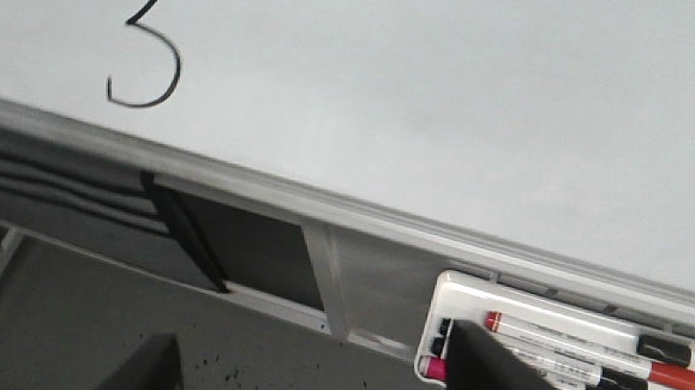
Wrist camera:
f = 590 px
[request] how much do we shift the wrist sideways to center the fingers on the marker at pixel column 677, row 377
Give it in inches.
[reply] Right 9.8 inches.
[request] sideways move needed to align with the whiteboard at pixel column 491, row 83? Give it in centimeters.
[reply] Right 8.1 centimeters.
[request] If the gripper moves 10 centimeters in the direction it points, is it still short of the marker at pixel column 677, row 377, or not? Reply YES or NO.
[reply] YES.
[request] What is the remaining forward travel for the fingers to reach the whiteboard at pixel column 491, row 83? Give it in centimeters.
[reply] 17.0 centimeters.
